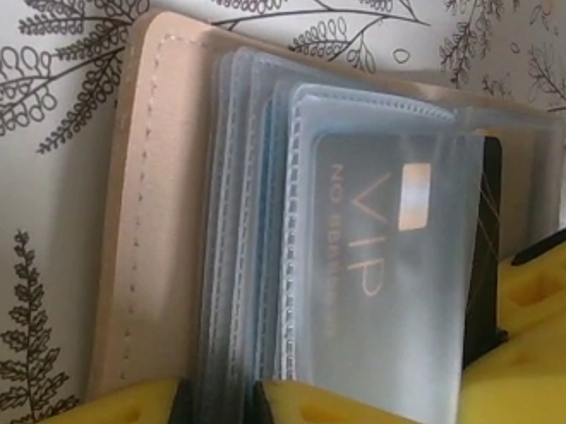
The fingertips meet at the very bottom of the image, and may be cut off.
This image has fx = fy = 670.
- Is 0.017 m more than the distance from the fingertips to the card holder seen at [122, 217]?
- No.
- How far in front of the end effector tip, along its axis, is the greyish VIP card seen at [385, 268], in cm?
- About 1.8 cm along the axis.
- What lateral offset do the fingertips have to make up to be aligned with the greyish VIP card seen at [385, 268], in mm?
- I'd say 26 mm to the right.
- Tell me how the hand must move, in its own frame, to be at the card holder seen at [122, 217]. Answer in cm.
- The gripper should go 1.4 cm to the left, 2.6 cm up and 0.9 cm forward.
